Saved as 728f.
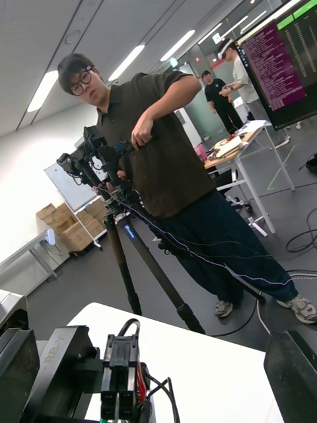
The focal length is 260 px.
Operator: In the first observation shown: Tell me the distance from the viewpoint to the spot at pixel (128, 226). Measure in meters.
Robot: 1.02 m
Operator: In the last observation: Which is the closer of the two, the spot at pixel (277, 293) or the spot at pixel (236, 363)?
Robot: the spot at pixel (236, 363)
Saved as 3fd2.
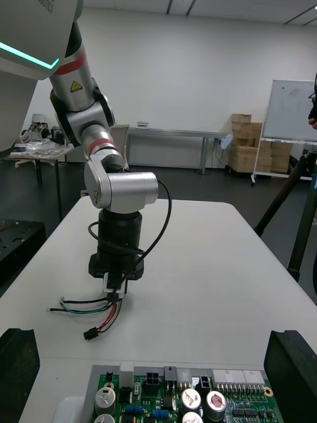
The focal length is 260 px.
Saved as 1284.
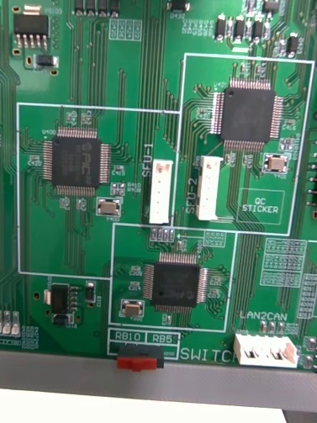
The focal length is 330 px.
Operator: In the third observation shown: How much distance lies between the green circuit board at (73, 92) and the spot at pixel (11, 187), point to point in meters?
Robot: 0.02 m
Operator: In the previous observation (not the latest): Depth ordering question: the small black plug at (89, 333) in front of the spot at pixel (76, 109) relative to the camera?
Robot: yes
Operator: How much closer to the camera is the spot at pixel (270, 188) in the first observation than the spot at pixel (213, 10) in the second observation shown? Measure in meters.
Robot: 1.47 m
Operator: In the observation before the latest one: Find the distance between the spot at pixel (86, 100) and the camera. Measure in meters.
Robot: 0.59 m
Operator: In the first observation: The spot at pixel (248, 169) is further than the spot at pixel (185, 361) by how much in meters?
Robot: 3.30 m
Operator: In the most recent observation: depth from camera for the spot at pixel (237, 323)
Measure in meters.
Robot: 0.07 m
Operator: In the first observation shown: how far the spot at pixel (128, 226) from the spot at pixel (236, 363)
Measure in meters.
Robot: 0.62 m
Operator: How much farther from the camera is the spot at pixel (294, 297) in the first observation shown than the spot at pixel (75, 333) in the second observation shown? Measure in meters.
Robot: 0.89 m
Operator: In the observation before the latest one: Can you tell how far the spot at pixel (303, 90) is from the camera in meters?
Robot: 4.04 m
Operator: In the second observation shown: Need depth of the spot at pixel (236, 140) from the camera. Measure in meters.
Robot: 4.97 m
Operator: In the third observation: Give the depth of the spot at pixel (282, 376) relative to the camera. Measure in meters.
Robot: 0.08 m
